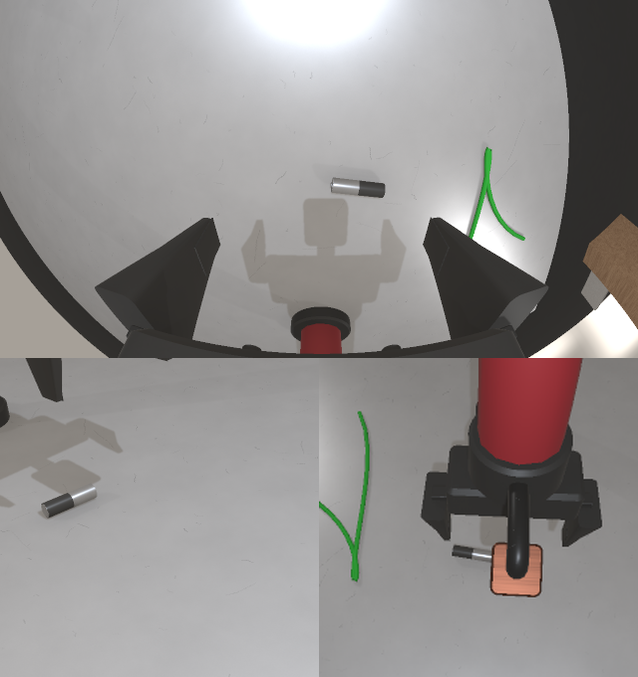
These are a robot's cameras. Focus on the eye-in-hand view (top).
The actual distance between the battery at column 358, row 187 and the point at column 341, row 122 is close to 0.060 m.
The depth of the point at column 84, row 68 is 0.179 m.
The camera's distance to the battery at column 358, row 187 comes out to 0.228 m.
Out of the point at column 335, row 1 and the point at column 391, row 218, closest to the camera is the point at column 335, row 1.
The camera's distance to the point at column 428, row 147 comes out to 0.225 m.
